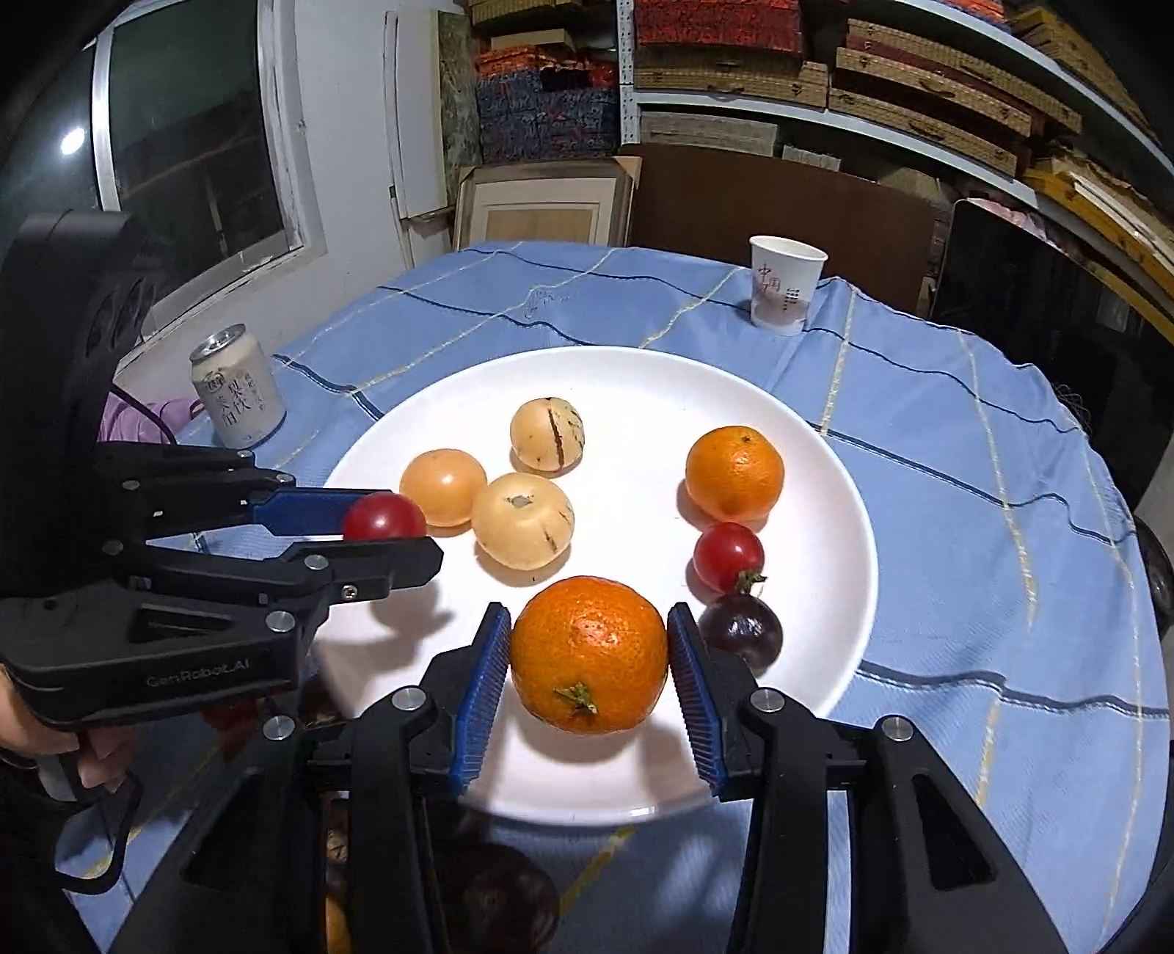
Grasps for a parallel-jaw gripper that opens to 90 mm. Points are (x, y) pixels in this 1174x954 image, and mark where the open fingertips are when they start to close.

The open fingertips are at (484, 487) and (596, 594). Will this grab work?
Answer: Yes

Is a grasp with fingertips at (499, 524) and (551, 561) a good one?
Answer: No

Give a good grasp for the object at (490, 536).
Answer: [[457, 555], [597, 524]]

